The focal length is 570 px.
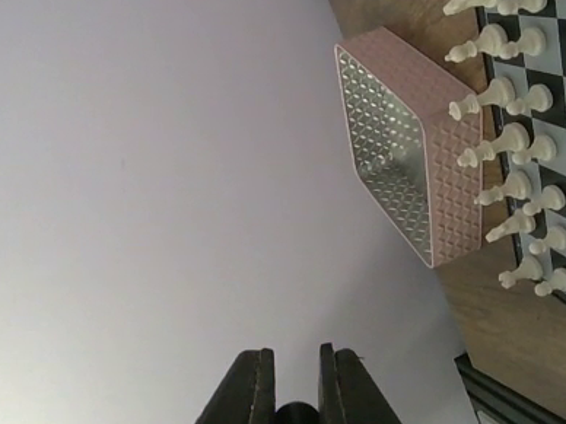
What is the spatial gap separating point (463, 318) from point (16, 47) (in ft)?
2.03

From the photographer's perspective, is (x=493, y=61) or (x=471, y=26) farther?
(x=471, y=26)

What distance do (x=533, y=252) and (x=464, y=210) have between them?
11.5 centimetres

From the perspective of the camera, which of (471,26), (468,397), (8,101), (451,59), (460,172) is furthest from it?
(468,397)

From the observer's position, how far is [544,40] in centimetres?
30.0

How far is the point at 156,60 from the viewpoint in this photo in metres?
0.70

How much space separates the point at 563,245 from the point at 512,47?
135 mm

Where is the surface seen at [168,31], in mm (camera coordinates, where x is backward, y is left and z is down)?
(-706, 144, -229)

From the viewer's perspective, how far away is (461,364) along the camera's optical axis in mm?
717

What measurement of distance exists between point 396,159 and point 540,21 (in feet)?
1.12

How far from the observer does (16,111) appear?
685 mm

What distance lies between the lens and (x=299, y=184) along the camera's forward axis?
72.1 cm

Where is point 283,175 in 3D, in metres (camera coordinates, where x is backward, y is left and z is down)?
(-0.719, -0.001, -0.047)

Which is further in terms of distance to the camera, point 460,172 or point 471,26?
point 460,172

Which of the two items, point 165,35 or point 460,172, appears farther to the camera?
point 165,35

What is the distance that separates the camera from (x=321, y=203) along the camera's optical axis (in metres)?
0.72

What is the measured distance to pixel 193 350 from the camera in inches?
27.74

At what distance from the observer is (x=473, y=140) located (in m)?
0.44

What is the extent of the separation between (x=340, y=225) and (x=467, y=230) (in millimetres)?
243

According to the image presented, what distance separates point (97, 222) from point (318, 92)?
32.0cm

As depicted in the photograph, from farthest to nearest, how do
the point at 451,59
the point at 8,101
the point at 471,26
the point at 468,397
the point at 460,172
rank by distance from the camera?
the point at 468,397 → the point at 8,101 → the point at 460,172 → the point at 471,26 → the point at 451,59

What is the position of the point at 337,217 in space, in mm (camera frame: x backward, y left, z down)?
(-725, -70, 7)

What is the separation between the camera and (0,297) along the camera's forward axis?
68.1 centimetres
